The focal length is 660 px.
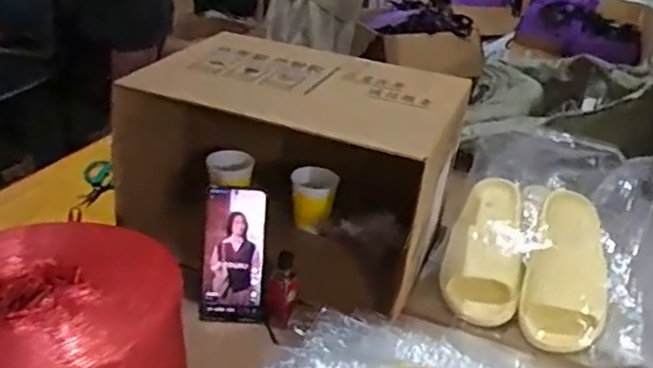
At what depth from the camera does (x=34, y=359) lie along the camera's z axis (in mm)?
549

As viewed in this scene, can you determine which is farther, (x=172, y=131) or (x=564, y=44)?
(x=564, y=44)

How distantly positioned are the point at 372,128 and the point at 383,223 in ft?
0.626

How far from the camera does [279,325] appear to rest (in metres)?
0.802

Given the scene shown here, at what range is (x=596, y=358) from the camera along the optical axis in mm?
803

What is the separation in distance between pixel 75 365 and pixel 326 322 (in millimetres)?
273

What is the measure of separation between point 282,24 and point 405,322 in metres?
1.275

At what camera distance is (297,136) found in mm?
981

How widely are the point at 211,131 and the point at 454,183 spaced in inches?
15.12

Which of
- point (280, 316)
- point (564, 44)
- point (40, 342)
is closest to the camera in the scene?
point (40, 342)

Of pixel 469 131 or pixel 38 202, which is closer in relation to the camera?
pixel 38 202

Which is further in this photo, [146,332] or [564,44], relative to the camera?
[564,44]

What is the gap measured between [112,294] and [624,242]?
668 mm

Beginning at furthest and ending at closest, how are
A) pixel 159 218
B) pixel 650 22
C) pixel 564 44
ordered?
1. pixel 564 44
2. pixel 650 22
3. pixel 159 218

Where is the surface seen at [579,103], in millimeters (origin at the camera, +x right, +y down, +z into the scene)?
(589, -187, 1544)

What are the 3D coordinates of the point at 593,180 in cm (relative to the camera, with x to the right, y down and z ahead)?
(40.4, -0.6, 100.5)

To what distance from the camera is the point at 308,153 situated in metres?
1.000

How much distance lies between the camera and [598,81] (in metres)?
1.531

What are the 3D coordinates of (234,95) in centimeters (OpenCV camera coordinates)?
(-11.5, -11.0, 83.1)

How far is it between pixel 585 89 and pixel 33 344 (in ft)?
4.402

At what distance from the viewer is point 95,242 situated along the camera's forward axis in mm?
651

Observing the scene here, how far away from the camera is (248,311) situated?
0.810 metres

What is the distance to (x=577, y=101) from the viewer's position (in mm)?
1548
